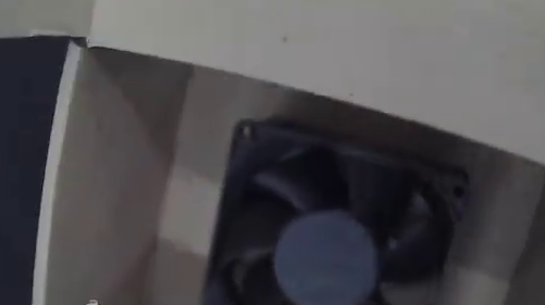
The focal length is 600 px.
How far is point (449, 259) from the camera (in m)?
0.25
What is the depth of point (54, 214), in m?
0.20
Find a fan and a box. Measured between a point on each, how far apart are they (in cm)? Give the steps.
Fan: at (334, 232), depth ≈ 23.7 cm
Box: at (499, 53), depth ≈ 14.7 cm
Offset in the image plane ≈ 6.4 cm
Depth offset = 23.7 - 14.7 = 9.0 cm
Straight-line distance = √(offset in the image plane² + depth offset²) = √(6.4² + 9.0²) = 11.0 cm
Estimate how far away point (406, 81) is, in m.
0.16
